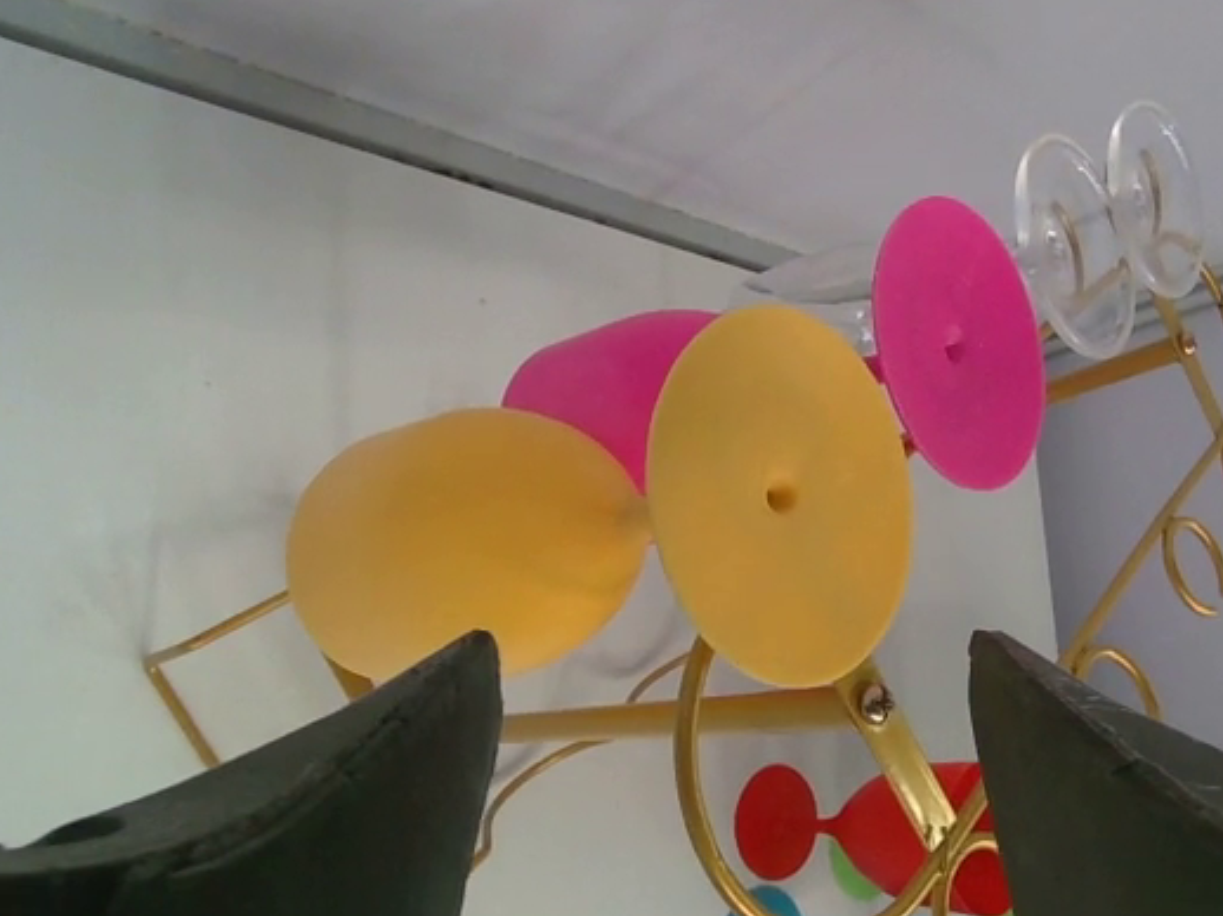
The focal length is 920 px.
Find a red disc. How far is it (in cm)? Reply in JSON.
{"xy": [777, 808], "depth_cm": 61.6}
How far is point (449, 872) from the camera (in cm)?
11.9
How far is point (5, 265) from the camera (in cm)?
37.8
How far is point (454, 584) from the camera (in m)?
0.23
